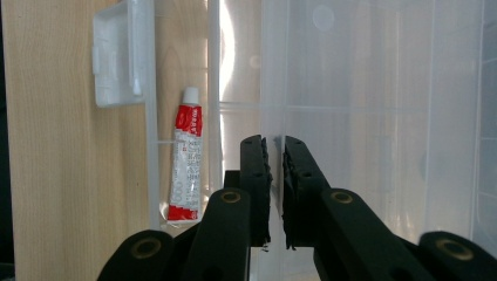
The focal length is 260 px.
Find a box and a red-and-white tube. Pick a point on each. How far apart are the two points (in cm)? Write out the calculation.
Box: at (352, 117), depth: about 17.9 cm
Red-and-white tube: at (185, 160), depth: about 21.2 cm
Gap in the image plane: about 13.0 cm
Depth gap = 21.2 - 17.9 = 3.3 cm
Straight-line distance = sqrt(gap in the image plane^2 + depth gap^2) = sqrt(13.0^2 + 3.3^2) = 13.4 cm
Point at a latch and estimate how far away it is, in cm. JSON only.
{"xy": [121, 56], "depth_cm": 17.3}
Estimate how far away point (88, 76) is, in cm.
22.0
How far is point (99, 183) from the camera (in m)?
0.23
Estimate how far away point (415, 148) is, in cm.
19.7
